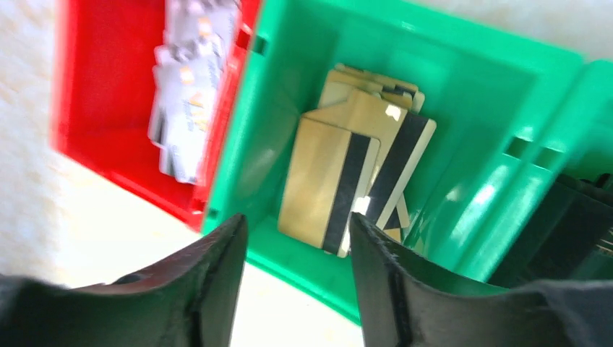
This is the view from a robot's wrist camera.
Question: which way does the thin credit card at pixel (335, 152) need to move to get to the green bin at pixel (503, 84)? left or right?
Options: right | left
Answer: right

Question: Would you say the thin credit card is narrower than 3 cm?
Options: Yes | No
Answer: No

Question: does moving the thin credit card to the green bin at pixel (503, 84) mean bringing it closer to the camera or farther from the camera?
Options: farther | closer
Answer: closer

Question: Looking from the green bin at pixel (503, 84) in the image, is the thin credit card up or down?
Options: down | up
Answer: down

